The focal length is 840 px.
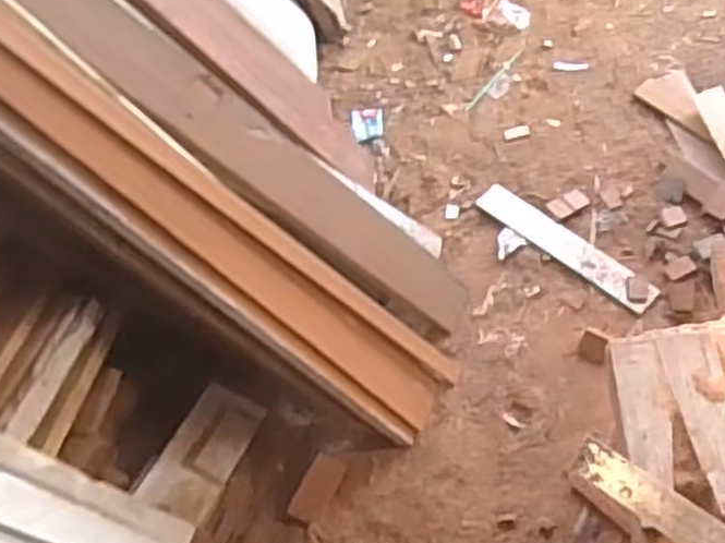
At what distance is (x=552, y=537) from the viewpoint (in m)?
1.475

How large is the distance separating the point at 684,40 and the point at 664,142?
0.367 metres

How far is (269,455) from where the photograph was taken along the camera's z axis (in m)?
1.745

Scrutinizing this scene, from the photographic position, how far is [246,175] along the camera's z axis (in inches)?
57.70

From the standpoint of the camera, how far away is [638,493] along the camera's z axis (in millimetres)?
775

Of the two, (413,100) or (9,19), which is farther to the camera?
(413,100)

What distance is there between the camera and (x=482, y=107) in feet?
6.666

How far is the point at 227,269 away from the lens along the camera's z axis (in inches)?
56.98

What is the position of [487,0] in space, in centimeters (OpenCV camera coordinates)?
(35.5, -76.1, 226.0)

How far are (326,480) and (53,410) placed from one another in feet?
1.553

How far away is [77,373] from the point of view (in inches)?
59.56

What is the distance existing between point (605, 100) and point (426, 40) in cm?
55.2

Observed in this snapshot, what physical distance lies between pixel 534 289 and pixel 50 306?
34.48 inches

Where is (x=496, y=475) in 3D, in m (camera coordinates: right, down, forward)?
(0.252, 0.361, 1.550)

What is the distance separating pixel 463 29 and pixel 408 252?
831 mm

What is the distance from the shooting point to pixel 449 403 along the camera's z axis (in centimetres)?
164.3

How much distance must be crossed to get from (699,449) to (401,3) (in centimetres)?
181.6

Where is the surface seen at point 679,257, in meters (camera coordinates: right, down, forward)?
(0.651, -0.025, 1.639)

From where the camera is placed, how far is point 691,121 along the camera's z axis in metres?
1.793
